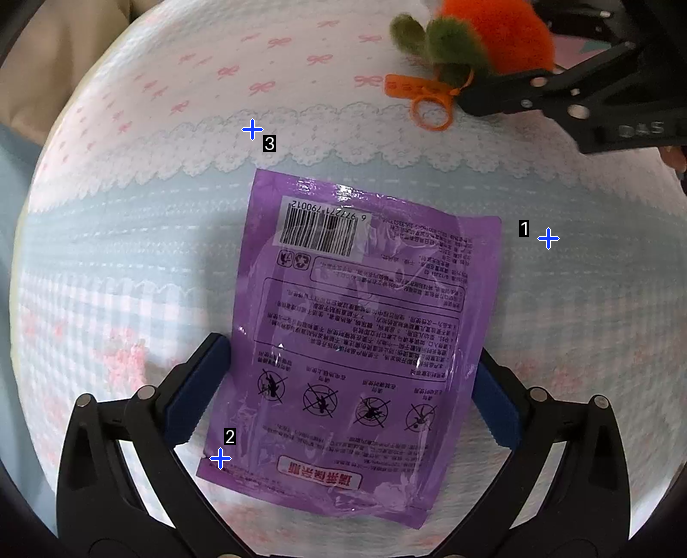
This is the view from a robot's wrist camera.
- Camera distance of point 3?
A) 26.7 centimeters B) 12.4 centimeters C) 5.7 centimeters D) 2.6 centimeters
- B
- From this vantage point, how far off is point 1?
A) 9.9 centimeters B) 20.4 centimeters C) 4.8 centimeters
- A
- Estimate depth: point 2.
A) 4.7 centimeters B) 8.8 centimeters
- B
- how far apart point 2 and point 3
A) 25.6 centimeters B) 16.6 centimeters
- B
